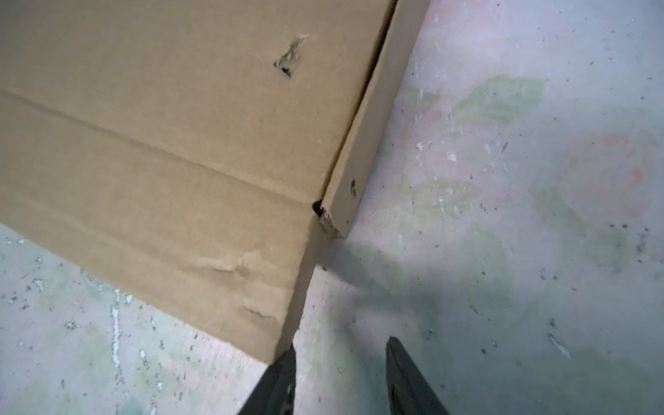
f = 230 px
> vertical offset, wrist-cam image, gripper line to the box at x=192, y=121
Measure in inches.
Move 3.0 inches up.
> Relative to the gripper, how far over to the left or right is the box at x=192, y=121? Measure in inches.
2.4 inches left or so.
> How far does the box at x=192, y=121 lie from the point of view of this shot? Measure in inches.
Roughly 3.8 inches from the viewpoint.
